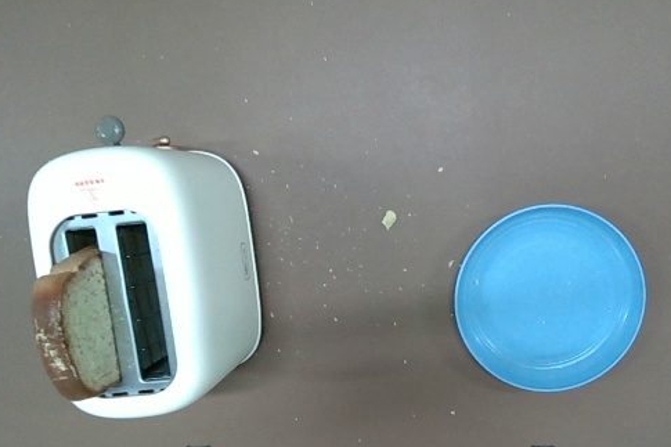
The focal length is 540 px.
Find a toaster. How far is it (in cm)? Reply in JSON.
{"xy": [163, 211], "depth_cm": 41.6}
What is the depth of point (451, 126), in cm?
55.9
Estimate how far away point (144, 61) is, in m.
0.556
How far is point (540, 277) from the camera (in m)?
0.571
